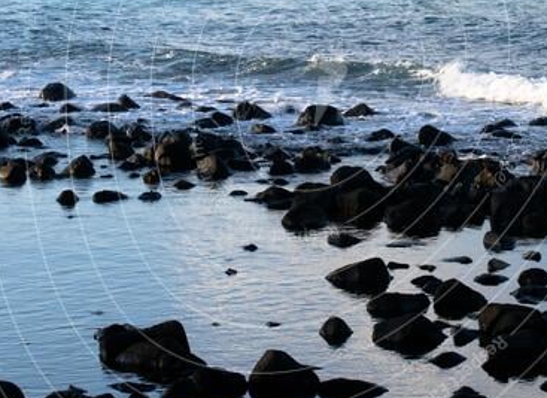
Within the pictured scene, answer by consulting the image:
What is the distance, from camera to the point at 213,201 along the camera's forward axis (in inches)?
1046

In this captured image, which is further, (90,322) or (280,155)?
(280,155)

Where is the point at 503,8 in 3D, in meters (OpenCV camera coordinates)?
(9.23, -7.67, 60.49)

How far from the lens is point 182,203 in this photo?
2642 cm

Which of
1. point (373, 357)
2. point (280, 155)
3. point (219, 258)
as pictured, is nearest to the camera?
point (373, 357)

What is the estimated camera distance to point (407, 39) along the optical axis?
174 ft

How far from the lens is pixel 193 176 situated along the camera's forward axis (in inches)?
1139

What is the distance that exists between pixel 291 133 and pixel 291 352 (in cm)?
1642

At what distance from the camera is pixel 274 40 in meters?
52.8

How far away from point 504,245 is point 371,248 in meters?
2.01

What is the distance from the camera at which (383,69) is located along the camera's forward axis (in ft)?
150

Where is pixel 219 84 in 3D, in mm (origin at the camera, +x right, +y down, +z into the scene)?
(-1531, -3273, 43259)

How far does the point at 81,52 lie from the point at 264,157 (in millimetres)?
21819

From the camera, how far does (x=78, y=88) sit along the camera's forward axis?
42.5m

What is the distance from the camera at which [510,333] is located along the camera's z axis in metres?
17.9

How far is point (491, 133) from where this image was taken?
33502 mm

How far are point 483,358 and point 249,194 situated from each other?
10229mm

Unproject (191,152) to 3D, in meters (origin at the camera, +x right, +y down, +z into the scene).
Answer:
(-1.62, -0.91, 30.01)

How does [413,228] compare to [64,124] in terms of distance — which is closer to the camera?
[413,228]

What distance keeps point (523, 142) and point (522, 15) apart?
26.7 metres

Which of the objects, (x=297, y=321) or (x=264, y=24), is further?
(x=264, y=24)

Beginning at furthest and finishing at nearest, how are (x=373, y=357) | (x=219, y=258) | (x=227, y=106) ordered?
1. (x=227, y=106)
2. (x=219, y=258)
3. (x=373, y=357)

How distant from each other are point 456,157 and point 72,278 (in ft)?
31.5
